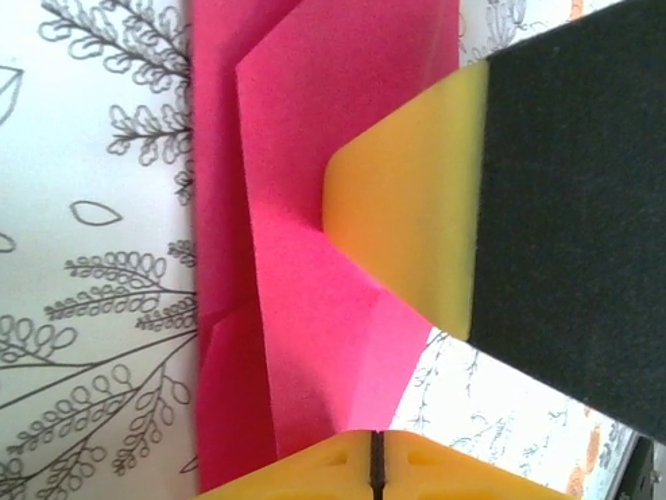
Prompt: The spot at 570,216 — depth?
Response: The camera is 6.0 cm from the spot at 570,216.

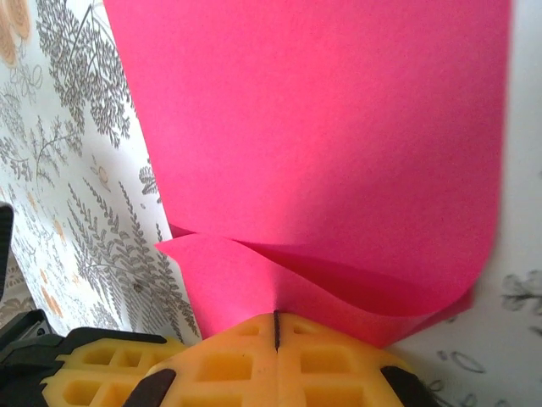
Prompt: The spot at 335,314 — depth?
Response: The camera is 7.8 cm from the spot at 335,314.

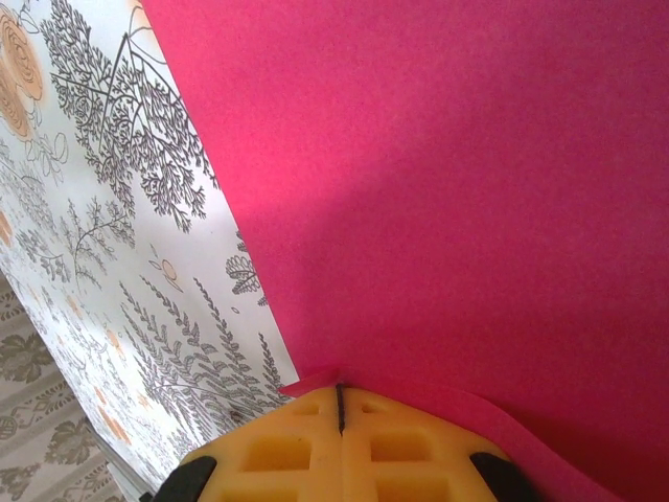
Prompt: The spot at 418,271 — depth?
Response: The camera is 6.4 cm from the spot at 418,271.

